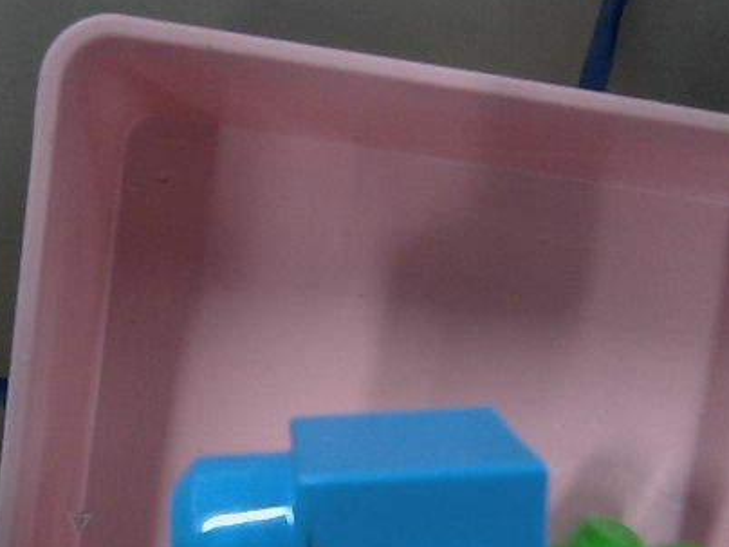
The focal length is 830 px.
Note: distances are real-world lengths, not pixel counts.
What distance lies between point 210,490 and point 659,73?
0.229m

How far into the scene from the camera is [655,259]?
31.2cm

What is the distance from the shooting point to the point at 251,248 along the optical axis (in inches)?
10.99

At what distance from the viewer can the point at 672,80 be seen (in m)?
0.307

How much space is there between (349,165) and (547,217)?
0.074 meters

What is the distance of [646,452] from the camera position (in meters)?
0.321

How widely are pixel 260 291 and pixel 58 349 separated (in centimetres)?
9.4

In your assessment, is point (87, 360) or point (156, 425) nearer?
point (87, 360)

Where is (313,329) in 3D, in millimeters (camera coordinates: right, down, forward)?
(-18, 19, 287)

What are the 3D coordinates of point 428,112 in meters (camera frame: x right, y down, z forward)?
(0.016, -0.041, 0.216)

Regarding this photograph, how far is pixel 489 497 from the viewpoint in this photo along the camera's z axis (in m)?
0.141

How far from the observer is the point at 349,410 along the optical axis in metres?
0.294

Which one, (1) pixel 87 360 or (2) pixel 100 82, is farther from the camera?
(1) pixel 87 360

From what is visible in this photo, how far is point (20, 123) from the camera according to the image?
262 millimetres

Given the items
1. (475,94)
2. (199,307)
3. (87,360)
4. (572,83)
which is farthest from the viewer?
(572,83)

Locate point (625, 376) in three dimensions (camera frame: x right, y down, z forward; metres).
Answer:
(0.095, 0.038, 0.315)

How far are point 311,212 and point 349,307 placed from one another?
0.117ft

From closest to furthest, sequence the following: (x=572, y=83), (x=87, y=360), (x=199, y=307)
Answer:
(x=87, y=360) → (x=199, y=307) → (x=572, y=83)

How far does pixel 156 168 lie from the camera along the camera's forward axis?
269mm

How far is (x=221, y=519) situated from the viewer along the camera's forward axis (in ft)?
0.502

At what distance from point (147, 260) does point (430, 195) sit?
99 millimetres

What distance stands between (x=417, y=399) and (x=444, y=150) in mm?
88

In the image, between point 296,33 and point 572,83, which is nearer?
point 296,33
